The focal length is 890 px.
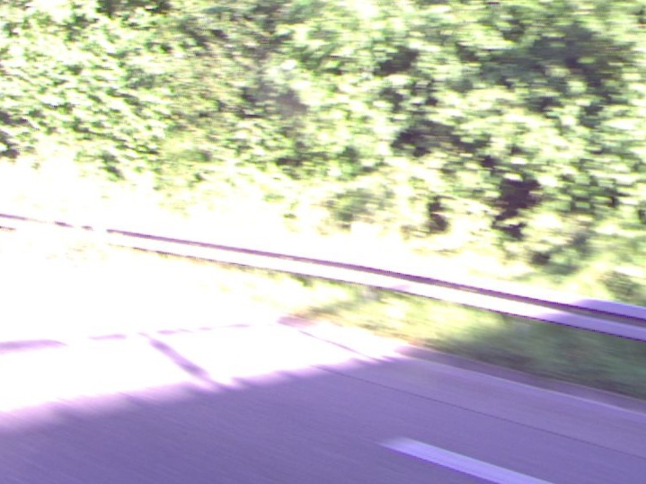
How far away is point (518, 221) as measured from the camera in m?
13.5

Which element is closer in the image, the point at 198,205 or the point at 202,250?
the point at 202,250

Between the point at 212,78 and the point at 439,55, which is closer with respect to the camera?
the point at 439,55

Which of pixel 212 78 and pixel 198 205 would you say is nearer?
pixel 198 205

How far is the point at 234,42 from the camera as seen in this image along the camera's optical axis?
53.6ft

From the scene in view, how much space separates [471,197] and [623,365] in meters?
5.80

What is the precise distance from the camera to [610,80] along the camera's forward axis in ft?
39.2

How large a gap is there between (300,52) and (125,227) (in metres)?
3.97

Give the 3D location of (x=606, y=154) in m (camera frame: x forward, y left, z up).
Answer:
(11.99, -3.97, 1.17)

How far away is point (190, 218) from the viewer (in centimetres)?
1500

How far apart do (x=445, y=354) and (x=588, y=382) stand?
5.36 ft

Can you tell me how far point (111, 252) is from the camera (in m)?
13.0

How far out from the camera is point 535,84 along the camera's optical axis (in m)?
12.4

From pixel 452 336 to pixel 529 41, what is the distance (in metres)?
5.82

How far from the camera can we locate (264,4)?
52.5ft

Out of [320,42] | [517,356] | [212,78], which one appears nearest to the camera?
[517,356]

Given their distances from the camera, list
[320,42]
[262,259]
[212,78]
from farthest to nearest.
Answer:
[212,78] → [320,42] → [262,259]

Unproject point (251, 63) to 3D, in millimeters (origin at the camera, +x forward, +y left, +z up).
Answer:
(16103, 1205, 3045)

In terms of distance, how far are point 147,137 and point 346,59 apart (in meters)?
4.68

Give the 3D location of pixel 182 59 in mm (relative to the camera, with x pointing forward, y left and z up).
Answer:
(17433, 2568, 3331)

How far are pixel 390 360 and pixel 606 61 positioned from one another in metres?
5.65

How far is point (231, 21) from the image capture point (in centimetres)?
1654

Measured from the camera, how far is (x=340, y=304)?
10342 mm
